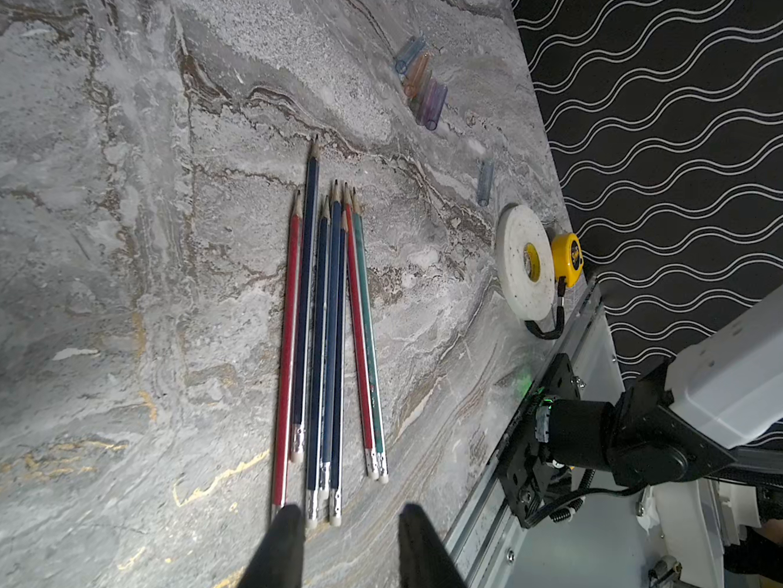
Q1. Find a white disc and give the pixel.
A1. <526, 260>

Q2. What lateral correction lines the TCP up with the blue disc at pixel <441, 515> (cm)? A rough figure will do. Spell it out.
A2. Not in this picture

